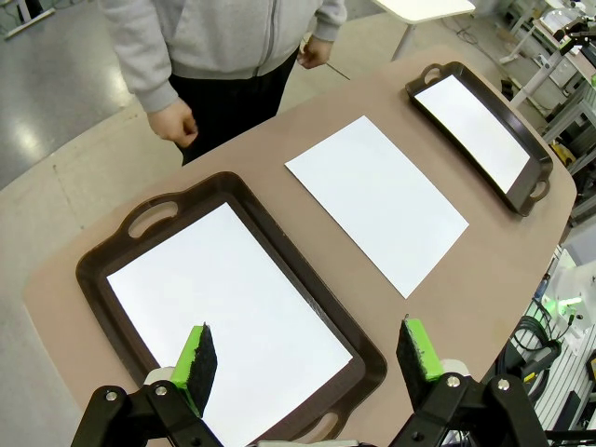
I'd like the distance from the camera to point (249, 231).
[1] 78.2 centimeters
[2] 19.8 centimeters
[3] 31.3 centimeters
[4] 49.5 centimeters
[4]
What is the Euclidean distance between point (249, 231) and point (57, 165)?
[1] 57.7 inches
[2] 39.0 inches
[1]
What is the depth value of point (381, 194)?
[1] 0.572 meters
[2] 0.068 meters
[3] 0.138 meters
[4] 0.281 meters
[1]
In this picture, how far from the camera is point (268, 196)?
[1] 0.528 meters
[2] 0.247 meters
[1]
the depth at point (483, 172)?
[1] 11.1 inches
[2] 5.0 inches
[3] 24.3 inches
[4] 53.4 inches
[3]
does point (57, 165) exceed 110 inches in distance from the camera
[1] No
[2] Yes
[1]
